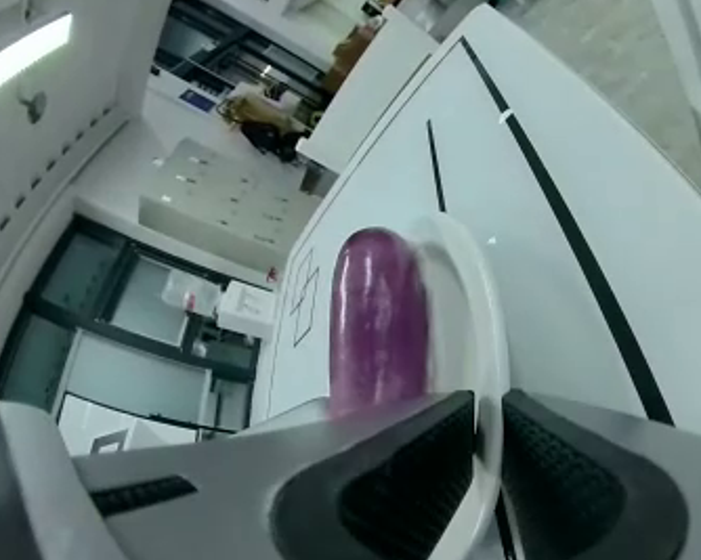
- Looking at this photo, what's the depth of the eggplant in metres? Round it. Leave out the unit. Answer 'absent' if you can't see it.
= 0.15
- Pixel 567,441 and pixel 599,173: which of them is farther from the lens?
= pixel 599,173
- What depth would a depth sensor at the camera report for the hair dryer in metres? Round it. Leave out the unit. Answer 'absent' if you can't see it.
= absent
